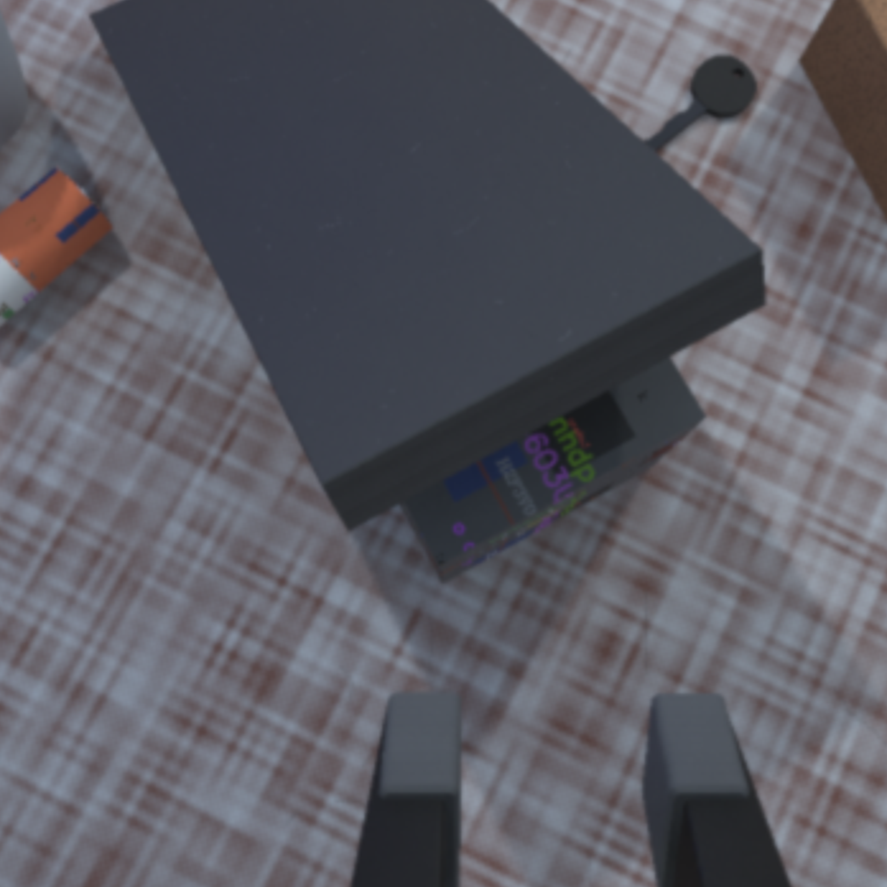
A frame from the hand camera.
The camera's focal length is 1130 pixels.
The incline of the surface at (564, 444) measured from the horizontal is 0 deg.
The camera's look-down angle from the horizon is 80 deg.
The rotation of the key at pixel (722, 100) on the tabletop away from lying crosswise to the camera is 39 deg.
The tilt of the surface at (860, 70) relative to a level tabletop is 90 deg.
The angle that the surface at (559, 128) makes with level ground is 31 deg.
